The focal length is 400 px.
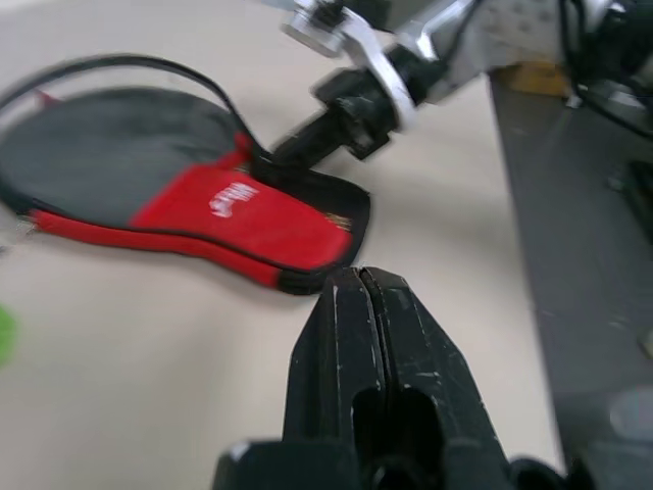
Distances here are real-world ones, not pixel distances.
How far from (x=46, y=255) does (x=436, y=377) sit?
0.758 ft

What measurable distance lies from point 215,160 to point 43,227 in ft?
0.391

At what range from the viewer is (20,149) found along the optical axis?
0.874 feet

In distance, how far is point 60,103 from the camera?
311 mm

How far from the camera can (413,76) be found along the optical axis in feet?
0.849

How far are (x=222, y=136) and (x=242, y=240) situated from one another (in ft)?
0.413

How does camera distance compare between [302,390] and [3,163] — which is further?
[3,163]

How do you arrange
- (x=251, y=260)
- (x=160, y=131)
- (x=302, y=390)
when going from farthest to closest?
(x=160, y=131), (x=251, y=260), (x=302, y=390)

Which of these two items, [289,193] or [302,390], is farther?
[289,193]

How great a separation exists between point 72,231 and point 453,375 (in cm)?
23.6

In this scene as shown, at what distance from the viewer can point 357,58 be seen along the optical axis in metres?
0.253

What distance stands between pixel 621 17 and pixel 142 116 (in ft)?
1.094

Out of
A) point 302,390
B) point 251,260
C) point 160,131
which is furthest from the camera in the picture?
point 160,131

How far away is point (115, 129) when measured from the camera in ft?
0.998

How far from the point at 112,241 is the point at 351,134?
0.162m

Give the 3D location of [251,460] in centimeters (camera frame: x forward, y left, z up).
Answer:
(4.8, 0.9, -2.6)

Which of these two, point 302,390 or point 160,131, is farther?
point 160,131

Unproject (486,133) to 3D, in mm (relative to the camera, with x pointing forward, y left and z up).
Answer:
(424, -169, 121)

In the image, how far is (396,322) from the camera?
0.231ft

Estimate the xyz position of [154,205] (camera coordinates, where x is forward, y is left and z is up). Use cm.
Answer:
(25.1, 10.8, 2.6)

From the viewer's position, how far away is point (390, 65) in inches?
9.91

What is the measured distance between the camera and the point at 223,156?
0.303m

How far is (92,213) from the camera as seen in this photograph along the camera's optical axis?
0.776 feet
